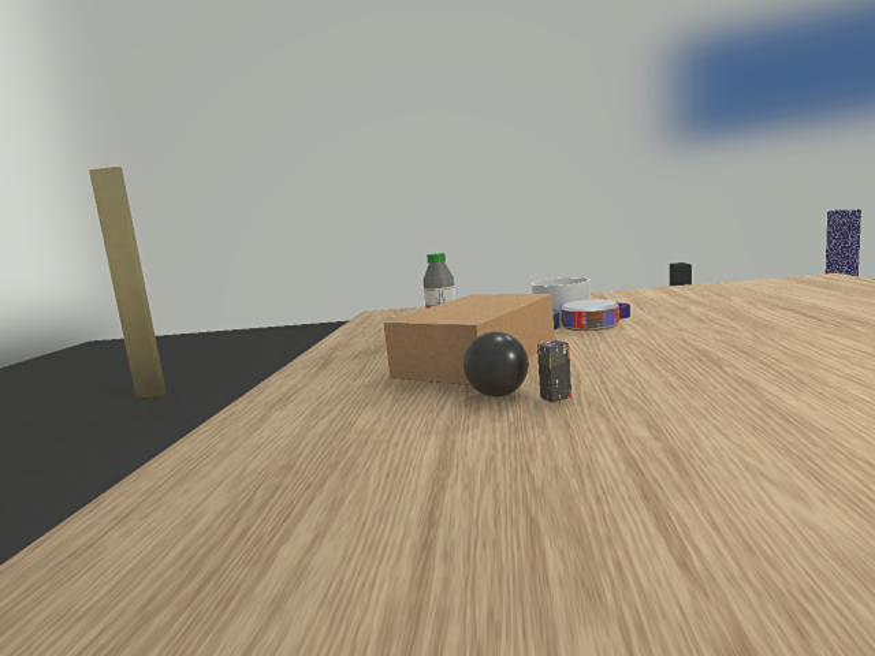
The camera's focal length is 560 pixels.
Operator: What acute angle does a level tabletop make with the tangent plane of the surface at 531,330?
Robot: ~90 degrees
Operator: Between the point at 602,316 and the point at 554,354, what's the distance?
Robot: ~32.4 centimeters
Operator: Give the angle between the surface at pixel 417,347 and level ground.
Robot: ~90 degrees
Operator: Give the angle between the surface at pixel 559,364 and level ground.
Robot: ~90 degrees
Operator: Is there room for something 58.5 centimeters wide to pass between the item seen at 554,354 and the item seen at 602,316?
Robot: no
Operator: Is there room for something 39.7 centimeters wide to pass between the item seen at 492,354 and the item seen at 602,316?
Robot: no
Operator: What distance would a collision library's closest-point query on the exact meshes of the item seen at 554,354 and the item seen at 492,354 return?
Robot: ~1.3 centimeters
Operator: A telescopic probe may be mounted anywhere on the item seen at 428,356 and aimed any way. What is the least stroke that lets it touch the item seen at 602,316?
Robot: ~7.4 centimeters
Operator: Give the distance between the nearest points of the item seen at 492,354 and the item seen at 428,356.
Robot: ~0.5 centimeters
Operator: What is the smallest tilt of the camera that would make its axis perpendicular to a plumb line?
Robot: ~11 degrees
